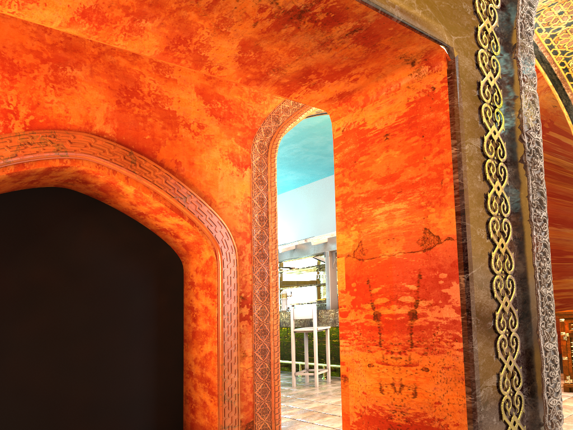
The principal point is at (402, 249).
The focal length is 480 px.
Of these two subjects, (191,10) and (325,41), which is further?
(325,41)

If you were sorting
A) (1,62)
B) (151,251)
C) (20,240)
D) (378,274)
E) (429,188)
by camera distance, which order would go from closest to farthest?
(429,188), (378,274), (1,62), (20,240), (151,251)

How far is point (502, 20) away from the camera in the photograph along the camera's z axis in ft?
10.3

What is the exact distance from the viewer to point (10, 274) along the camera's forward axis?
4.32m

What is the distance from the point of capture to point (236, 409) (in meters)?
4.82

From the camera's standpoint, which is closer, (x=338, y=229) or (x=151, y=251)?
(x=338, y=229)

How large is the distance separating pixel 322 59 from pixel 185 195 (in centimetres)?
263

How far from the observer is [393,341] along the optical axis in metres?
2.93

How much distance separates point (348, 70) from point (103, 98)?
9.09 feet

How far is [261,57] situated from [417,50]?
872 millimetres

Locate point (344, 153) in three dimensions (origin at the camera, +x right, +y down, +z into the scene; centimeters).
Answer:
(-41, -67, 334)

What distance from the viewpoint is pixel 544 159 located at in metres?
10.3

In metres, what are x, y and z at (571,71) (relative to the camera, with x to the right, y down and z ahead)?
(2.07, -2.21, 5.92)

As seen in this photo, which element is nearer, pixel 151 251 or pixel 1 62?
pixel 1 62

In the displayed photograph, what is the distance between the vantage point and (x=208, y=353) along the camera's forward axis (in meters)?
4.89

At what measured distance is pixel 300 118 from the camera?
5.71 metres

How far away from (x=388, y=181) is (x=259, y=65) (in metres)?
1.01

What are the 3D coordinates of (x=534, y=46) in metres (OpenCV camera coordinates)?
(1.57, -2.44, 5.75)

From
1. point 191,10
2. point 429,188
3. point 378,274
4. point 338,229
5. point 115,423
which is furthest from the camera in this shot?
point 115,423

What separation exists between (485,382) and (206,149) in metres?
3.85

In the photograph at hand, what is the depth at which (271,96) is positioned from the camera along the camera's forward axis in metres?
5.55

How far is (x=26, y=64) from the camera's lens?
12.8 feet

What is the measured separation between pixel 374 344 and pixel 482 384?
79 centimetres
